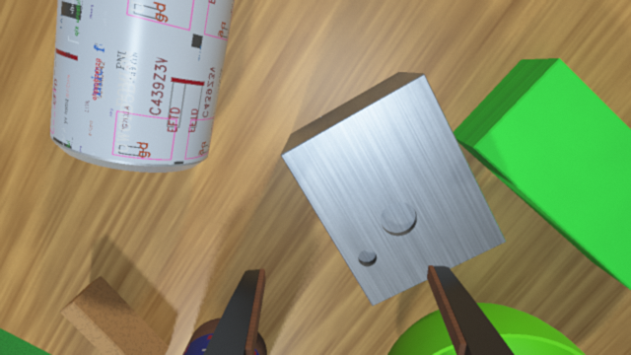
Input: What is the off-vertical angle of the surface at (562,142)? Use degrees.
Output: 90
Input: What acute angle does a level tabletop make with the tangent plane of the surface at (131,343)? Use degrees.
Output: 90
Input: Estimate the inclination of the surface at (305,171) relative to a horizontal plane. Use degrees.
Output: 0
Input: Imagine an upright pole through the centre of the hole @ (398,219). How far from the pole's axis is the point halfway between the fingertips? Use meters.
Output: 0.026
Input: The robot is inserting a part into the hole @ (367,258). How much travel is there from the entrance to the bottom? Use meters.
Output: 0.004
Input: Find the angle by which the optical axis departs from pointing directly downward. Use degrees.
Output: 16
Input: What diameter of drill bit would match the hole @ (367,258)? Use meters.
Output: 0.008
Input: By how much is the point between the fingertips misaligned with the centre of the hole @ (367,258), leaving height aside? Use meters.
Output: 0.013
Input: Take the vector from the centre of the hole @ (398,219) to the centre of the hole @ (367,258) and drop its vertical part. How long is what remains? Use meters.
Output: 0.022
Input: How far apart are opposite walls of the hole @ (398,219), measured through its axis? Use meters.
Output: 0.016
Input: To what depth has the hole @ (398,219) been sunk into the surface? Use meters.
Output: 0.004
